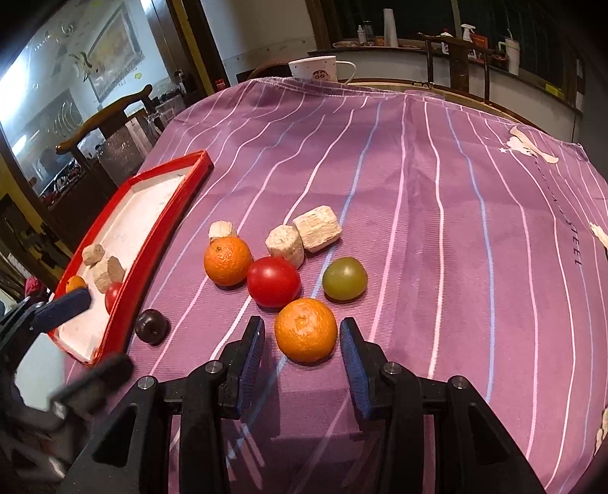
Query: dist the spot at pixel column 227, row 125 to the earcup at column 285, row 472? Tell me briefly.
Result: I can't tell, because I don't see any earcup.
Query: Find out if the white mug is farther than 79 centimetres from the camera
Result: No.
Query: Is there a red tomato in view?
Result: Yes.
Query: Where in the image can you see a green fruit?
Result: column 345, row 278
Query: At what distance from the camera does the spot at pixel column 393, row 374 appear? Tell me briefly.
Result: I'd estimate 7.3 centimetres.
